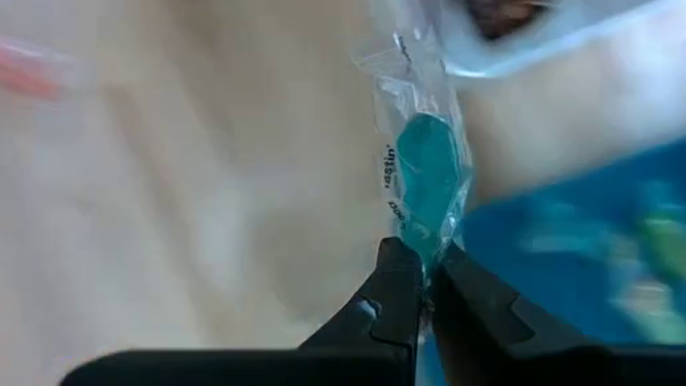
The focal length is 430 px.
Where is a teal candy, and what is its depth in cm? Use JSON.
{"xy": [426, 144], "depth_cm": 10.5}
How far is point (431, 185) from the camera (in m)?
0.104
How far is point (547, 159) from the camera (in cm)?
25.3
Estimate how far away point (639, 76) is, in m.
0.264
